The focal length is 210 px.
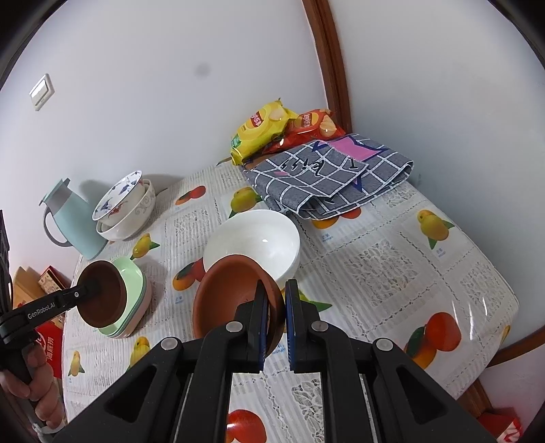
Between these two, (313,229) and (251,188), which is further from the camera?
(251,188)

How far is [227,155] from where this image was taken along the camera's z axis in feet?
1.912

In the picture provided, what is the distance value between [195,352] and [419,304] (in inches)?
9.61

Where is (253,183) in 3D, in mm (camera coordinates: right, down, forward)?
(-42, -91, 381)

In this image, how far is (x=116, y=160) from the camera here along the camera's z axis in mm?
446

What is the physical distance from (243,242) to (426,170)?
1.471ft

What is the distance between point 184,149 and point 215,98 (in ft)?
0.547

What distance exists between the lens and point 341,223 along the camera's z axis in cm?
31.3

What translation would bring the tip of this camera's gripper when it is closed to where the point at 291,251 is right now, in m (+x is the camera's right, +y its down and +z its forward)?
(0.017, -0.013, 0.128)

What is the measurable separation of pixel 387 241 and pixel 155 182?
61.1cm

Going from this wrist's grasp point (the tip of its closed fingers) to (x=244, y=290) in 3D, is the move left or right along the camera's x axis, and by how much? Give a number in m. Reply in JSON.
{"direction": "left", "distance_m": 0.022}

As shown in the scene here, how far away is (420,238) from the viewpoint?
0.251 metres

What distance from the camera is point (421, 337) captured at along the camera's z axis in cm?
17.3

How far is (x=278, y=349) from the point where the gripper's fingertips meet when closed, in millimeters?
129

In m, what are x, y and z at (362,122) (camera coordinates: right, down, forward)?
(0.262, -0.335, 0.538)

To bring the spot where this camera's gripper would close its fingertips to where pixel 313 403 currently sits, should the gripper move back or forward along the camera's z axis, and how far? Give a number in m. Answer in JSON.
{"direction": "forward", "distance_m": 0.035}

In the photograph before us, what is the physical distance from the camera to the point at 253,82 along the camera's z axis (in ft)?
1.546

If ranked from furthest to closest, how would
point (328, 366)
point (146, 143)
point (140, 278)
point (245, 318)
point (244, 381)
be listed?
point (146, 143) → point (140, 278) → point (244, 381) → point (245, 318) → point (328, 366)

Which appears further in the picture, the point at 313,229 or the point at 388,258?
the point at 313,229

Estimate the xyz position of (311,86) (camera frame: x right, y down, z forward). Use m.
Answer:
(0.108, -0.451, 0.529)

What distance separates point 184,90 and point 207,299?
543mm

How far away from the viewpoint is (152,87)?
1.226ft

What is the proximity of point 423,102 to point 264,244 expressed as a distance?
43.6 cm

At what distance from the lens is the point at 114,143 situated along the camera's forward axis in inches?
16.37

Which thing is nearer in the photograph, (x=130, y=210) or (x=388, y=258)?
(x=388, y=258)

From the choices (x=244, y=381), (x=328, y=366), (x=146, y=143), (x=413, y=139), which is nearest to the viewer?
(x=328, y=366)

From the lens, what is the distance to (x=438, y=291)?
0.646ft
